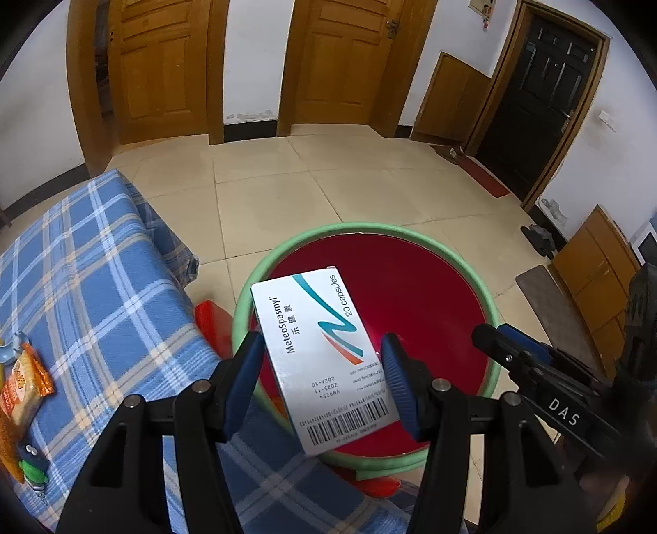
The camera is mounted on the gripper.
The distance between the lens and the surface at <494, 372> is 17.6 cm.
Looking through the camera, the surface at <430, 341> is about 31.0 cm away.
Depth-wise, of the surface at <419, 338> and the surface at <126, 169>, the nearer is the surface at <419, 338>.
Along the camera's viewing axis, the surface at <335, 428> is 9.2 cm out.
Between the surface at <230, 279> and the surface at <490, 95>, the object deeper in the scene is the surface at <490, 95>.
